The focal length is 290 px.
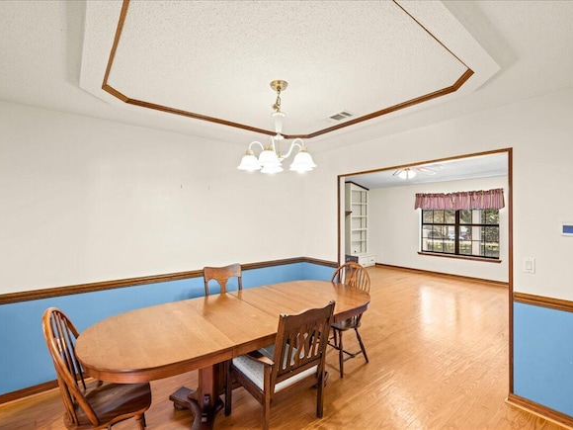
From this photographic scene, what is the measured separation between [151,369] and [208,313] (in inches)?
28.2

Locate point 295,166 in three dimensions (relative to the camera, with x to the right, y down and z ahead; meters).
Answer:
(0.07, -0.36, 2.16)

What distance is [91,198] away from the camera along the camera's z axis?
2.64m

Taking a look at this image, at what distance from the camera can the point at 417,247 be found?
7385 millimetres

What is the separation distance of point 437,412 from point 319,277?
2130 mm

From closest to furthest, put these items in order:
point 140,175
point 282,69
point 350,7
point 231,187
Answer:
point 350,7, point 282,69, point 140,175, point 231,187

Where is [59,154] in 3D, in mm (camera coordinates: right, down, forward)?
(-1949, -519, 2501)

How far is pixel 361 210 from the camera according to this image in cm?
821

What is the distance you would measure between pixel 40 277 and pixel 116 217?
0.73 m

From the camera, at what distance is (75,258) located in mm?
2567

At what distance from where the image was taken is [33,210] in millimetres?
2392

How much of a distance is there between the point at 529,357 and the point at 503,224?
4.87 meters

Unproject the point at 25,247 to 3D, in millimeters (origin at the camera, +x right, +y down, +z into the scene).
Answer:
(-2119, 265, 2363)

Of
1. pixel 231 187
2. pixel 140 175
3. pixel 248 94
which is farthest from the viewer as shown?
pixel 231 187

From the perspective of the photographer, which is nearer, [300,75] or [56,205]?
[300,75]

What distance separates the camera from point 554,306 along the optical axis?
204 centimetres

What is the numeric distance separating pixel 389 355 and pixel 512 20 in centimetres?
291

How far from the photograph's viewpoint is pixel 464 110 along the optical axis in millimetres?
2397

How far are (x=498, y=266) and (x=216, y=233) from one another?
5.98 m

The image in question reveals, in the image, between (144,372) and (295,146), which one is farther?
(295,146)

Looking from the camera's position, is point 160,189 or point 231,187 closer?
point 160,189

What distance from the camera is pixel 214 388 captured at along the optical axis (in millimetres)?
2059

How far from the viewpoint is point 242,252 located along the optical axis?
3.63 metres
